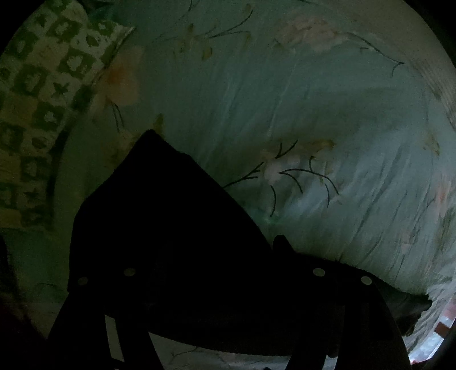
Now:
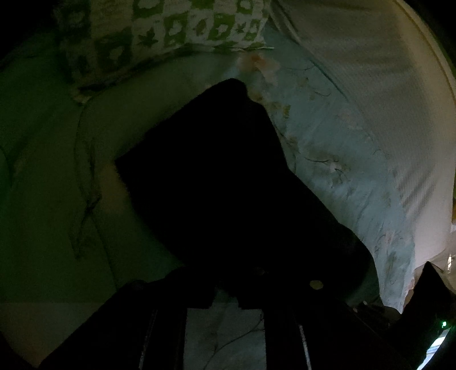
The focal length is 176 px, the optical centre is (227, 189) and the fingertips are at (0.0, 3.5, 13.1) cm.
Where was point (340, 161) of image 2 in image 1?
[300, 140]
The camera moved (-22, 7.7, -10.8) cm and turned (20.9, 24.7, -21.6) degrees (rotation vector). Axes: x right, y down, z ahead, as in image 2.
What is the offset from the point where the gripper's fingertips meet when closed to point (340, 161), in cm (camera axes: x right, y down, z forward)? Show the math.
Match in image 1: (300, 140)
Lens distortion: too large to triangulate
Depth ≈ 26.6 cm
Right of the camera ≈ 20.3 cm
Down from the camera ≈ -5.0 cm
Offset = (right, down, depth) - fingertips = (20.3, -5.0, 26.6) - (0.0, 3.5, 13.1) = (20.3, -8.5, 13.5) cm
Would the fingertips close on that exact spot? no
